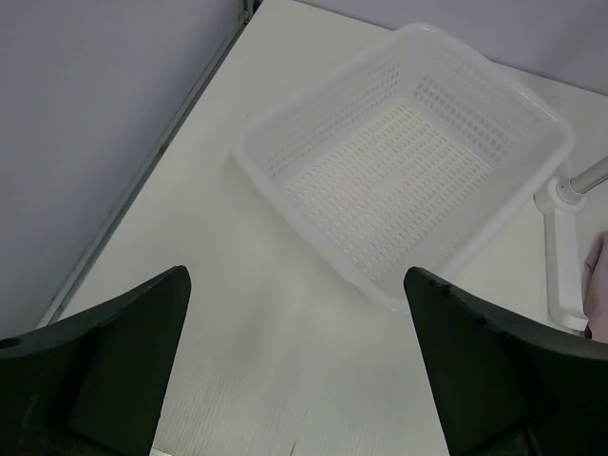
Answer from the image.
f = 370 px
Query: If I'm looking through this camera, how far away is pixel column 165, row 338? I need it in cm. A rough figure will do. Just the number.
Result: 13
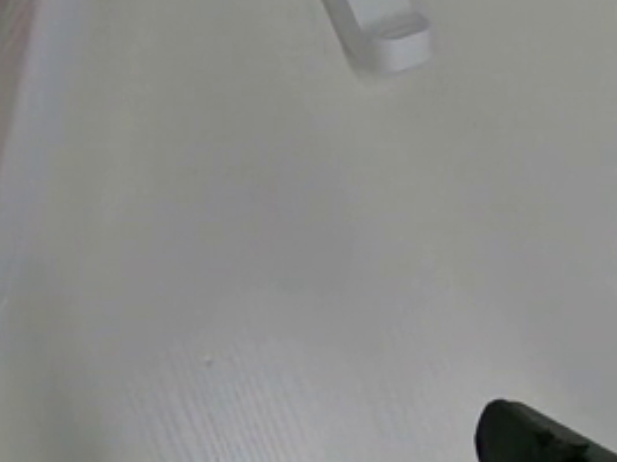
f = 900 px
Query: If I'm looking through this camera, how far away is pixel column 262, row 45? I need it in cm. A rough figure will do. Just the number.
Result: 41
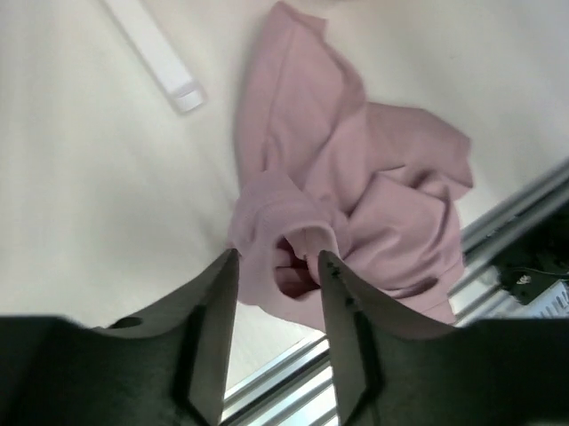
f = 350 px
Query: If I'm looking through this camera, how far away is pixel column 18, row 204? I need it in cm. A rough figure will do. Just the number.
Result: 31
